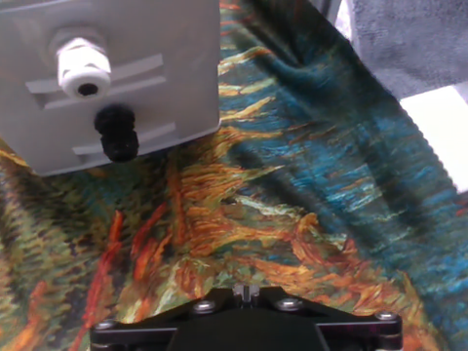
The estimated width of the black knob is 2.3 cm.
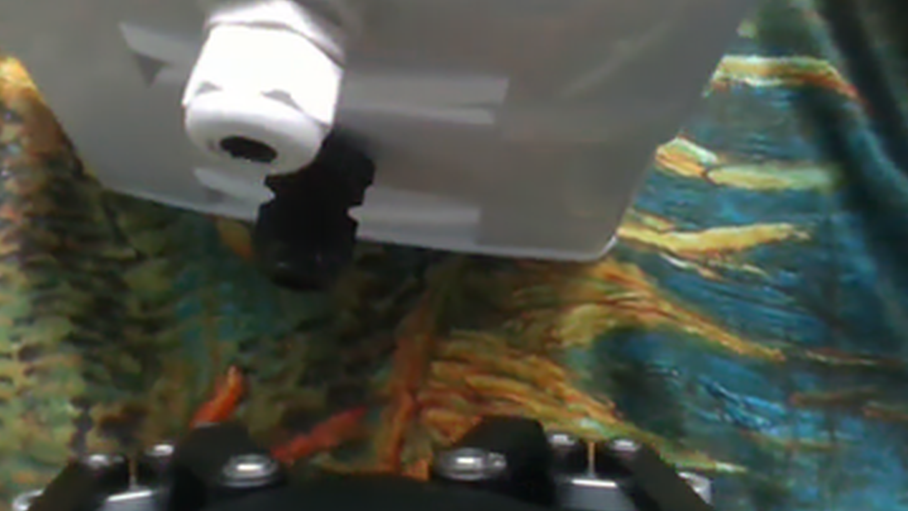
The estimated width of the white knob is 2.5 cm.
